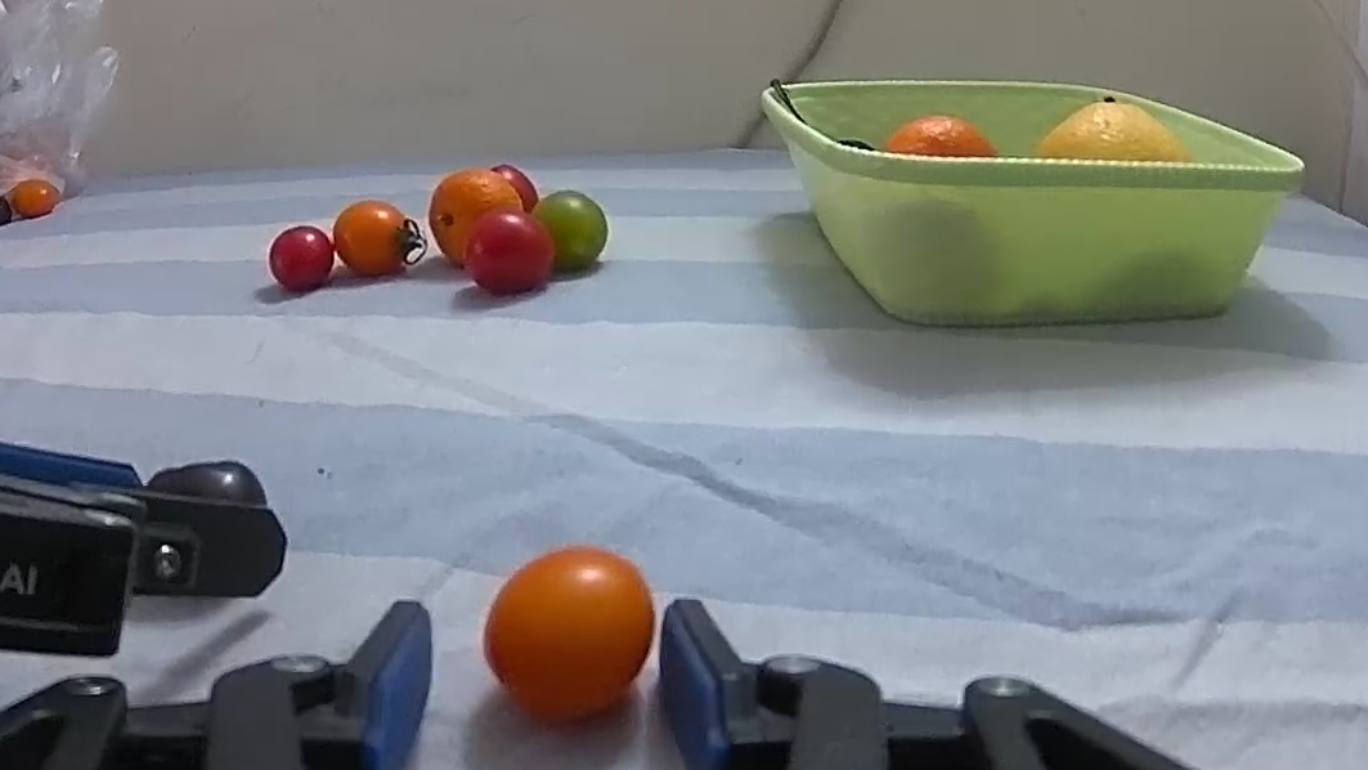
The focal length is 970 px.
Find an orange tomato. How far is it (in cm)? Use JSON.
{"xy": [568, 630], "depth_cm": 13.6}
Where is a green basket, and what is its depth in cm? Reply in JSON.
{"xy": [1054, 254], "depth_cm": 24.4}
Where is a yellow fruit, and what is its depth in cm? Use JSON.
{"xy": [1112, 134], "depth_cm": 25.0}
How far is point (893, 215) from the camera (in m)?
0.250
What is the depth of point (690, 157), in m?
0.547
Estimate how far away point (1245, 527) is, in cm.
16.7
